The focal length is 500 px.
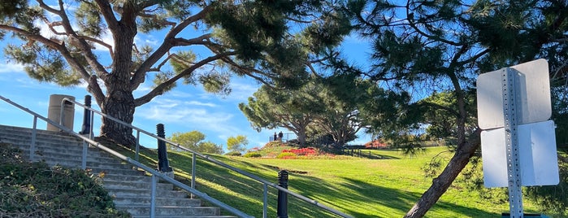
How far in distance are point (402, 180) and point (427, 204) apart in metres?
13.8

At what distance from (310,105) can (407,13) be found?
317 inches

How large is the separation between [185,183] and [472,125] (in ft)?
19.7

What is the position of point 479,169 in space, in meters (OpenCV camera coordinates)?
(4.77, 1.48, 12.26)

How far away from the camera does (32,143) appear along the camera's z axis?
27.1 feet

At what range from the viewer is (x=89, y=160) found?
9703 millimetres

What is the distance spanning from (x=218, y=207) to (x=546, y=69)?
5881 mm

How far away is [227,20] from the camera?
38.7 ft

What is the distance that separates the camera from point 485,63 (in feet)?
26.3

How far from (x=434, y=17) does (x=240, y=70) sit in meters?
7.98

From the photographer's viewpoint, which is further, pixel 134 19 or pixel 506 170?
pixel 134 19

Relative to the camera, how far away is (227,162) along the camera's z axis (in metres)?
21.2

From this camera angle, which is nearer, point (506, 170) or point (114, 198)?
point (506, 170)

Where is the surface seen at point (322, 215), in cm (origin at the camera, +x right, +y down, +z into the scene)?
(90, 251, 1187)

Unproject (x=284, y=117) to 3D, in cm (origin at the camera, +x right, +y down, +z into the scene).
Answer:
(7, 76, 4488)

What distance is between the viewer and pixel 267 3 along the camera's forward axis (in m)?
11.5

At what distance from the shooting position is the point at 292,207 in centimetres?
1188

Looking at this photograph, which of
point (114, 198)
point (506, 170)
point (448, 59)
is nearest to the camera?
point (506, 170)

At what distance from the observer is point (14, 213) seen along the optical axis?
4969 mm

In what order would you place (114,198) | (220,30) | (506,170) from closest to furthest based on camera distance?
(506,170), (114,198), (220,30)

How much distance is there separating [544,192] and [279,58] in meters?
6.56

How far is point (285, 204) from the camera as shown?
7.39m
